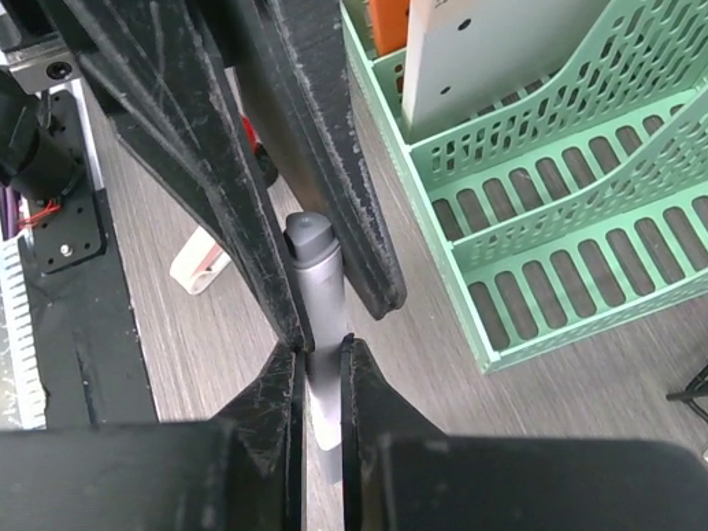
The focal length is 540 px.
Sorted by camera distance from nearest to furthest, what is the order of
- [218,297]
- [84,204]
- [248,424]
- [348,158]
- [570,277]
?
[248,424] → [348,158] → [570,277] → [218,297] → [84,204]

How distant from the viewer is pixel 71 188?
52.6cm

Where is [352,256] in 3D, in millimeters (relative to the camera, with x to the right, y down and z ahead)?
(0, -2, 116)

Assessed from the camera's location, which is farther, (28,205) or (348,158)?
(28,205)

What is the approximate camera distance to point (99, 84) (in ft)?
0.401

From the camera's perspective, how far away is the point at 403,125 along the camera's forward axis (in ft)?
1.416

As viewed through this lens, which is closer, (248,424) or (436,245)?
(248,424)

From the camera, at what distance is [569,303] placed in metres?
0.425

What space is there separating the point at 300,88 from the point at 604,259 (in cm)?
39.2

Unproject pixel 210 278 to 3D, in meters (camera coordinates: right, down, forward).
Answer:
(-0.129, 0.012, 0.476)

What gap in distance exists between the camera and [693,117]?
0.301 m

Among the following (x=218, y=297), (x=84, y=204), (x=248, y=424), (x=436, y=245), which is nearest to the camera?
(x=248, y=424)

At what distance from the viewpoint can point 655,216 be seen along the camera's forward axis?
1.419ft

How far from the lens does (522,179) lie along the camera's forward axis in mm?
463

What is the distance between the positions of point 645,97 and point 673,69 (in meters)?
0.029

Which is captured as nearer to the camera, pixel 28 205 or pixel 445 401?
pixel 445 401

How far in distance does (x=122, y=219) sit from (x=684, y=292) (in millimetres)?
477

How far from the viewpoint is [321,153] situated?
10.4cm

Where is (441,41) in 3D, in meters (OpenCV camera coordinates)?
(0.047, -0.121, 0.295)

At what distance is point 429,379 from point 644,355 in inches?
6.40

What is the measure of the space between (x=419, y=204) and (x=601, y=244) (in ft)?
0.496

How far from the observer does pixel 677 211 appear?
433 millimetres

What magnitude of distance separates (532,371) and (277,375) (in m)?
0.349
